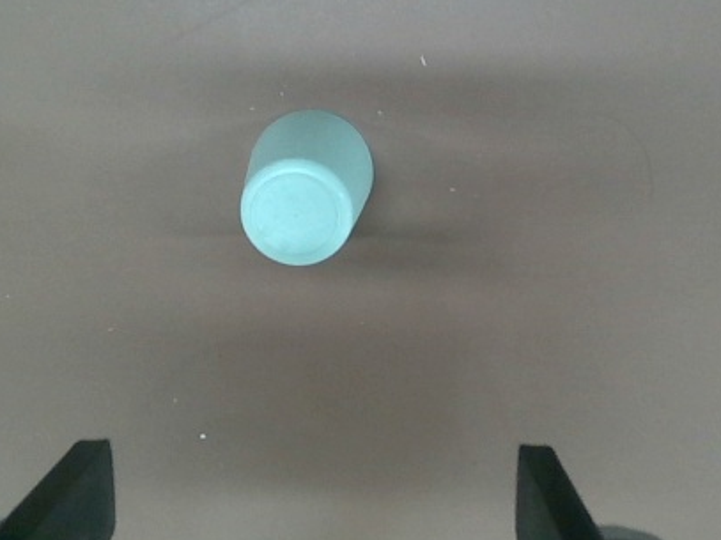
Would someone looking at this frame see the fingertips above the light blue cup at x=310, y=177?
No
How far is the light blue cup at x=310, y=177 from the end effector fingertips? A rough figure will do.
About 19 centimetres
